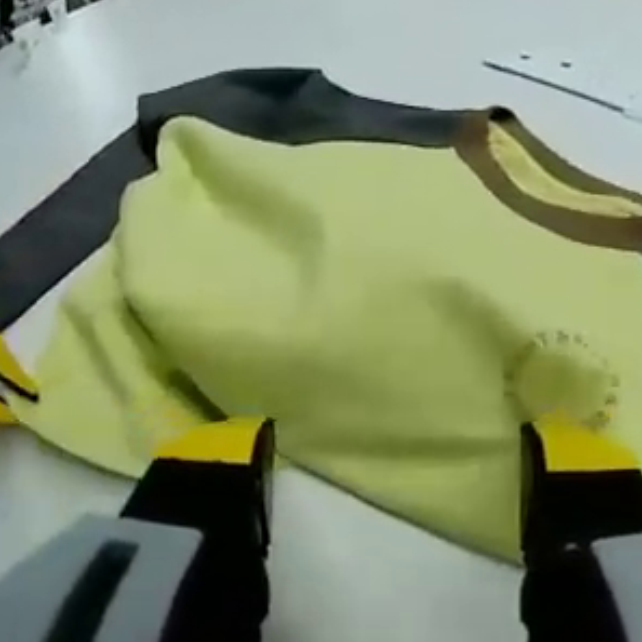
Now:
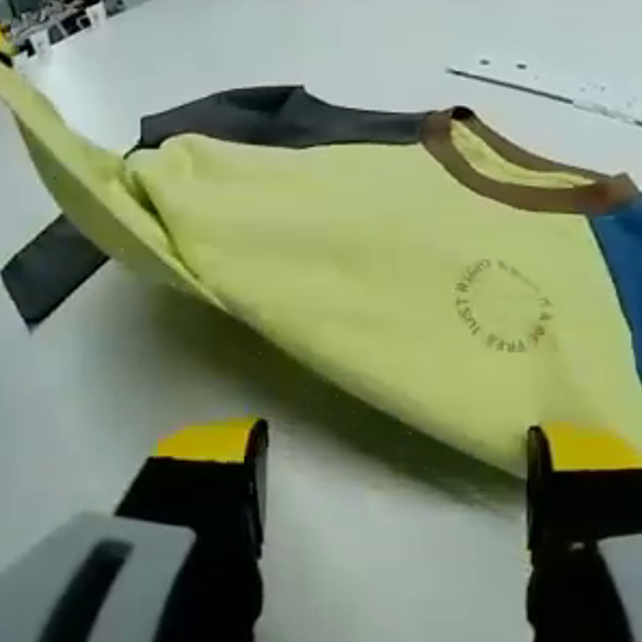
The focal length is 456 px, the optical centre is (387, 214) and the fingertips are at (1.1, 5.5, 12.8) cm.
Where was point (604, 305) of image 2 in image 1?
out of view
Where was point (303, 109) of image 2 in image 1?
[319, 96]
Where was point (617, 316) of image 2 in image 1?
out of view
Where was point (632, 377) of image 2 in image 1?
out of view
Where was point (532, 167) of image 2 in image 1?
[583, 188]
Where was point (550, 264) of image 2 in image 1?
[602, 313]
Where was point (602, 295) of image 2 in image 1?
out of view
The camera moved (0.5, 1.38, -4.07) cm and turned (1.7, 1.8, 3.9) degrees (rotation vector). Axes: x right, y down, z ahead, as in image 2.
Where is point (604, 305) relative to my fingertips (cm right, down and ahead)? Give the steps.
Match in image 1: out of view, so can't triangulate
Estimated depth: about 16.9 cm
Right of the camera: about 8.8 cm
Down from the camera: about 3.8 cm
Offset = (right, down, depth) - fingertips = (8.8, 3.8, 16.9) - (1.1, 5.5, 12.8) = (7.7, -1.7, 4.1) cm
Between the fingers? no
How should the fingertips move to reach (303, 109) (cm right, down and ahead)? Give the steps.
Match in image 1: (319, 96)
Lens distortion: small
With the camera's turn undone = (319, 96) rotated by (-1.7, -1.8, -3.9) degrees = (297, 115)
Shift in x = 297 - 303 = -6 px, too small to triangulate
Estimated depth: about 33.3 cm
Right of the camera: about -6.3 cm
Down from the camera: about -7.9 cm
Offset = (right, down, depth) - fingertips = (-6.3, -7.9, 33.3) - (1.1, 5.5, 12.8) = (-7.4, -13.4, 20.5) cm
Between the fingers? no
